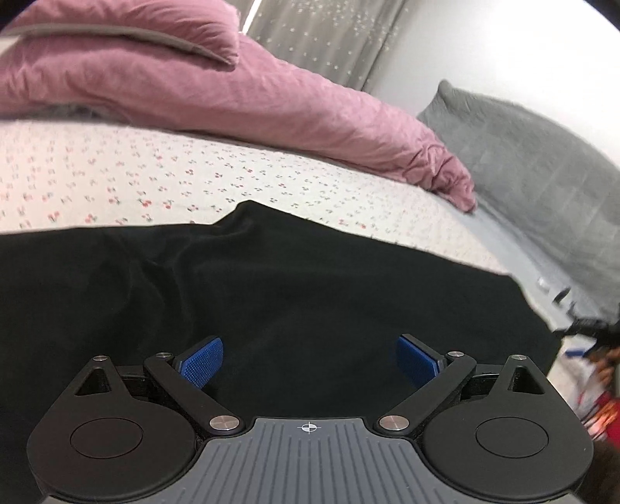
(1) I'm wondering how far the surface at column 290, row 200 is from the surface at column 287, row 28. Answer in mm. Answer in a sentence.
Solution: Measured in 3D, the distance from the surface at column 287, row 28 to the surface at column 290, row 200 is 2096 mm.
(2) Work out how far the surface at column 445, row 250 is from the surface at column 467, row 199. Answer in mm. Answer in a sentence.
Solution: The surface at column 445, row 250 and the surface at column 467, row 199 are 552 mm apart.
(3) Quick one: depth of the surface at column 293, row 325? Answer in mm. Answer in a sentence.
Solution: The surface at column 293, row 325 sits 201 mm from the camera.
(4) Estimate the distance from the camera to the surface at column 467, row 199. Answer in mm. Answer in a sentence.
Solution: The picture puts the surface at column 467, row 199 at a depth of 908 mm.
